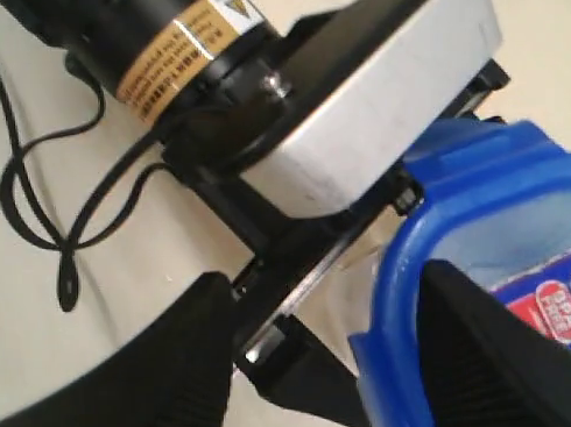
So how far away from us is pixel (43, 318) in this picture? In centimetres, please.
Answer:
28.3 centimetres
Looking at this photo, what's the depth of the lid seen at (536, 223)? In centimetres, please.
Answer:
12.7 centimetres
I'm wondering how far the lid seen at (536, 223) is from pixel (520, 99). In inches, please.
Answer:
8.2 inches
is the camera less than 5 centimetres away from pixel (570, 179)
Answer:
Nope
